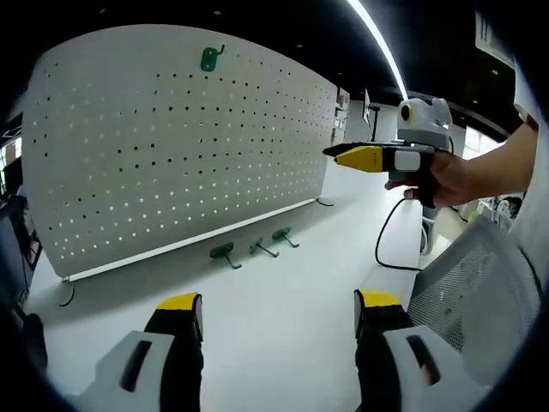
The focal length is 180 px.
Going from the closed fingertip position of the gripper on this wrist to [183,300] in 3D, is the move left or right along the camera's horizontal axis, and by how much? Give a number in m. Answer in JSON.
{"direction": "left", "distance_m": 0.051}

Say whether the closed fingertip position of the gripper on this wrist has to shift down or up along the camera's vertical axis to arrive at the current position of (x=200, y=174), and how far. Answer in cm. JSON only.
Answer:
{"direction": "up", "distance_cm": 10.8}

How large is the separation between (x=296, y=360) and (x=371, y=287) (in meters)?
0.17

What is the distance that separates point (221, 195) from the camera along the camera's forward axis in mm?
321

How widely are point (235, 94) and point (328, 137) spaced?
33.5 centimetres

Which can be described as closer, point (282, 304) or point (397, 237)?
point (282, 304)

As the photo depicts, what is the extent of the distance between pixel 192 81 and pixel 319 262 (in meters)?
0.36

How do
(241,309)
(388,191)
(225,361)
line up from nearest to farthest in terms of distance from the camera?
(225,361), (241,309), (388,191)

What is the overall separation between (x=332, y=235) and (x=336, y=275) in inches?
5.08

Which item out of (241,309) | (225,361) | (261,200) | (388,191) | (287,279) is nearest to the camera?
(225,361)

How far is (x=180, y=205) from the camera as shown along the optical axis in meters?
0.27

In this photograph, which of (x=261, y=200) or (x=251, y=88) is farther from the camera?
(x=261, y=200)

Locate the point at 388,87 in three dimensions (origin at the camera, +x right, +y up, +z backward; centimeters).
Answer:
(301.6, 331.8, -337.4)

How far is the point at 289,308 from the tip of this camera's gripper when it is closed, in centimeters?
11.8

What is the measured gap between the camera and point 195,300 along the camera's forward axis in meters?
0.09

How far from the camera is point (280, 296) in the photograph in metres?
0.23

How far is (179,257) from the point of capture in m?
0.27

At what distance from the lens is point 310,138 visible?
1.451 feet

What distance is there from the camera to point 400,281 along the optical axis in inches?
10.09

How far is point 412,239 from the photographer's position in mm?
396

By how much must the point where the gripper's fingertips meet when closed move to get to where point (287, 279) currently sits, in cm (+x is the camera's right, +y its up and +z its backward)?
(1.9, -5.5, -13.6)

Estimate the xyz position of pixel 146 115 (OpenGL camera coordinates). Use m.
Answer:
(-0.177, 0.127, -0.173)

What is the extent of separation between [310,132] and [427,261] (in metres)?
1.01

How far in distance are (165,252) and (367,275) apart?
1.166 feet

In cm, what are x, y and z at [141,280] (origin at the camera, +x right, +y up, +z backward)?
(-20.4, -10.6, -20.2)

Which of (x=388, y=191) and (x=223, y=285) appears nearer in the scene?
(x=223, y=285)

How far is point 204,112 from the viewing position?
235mm
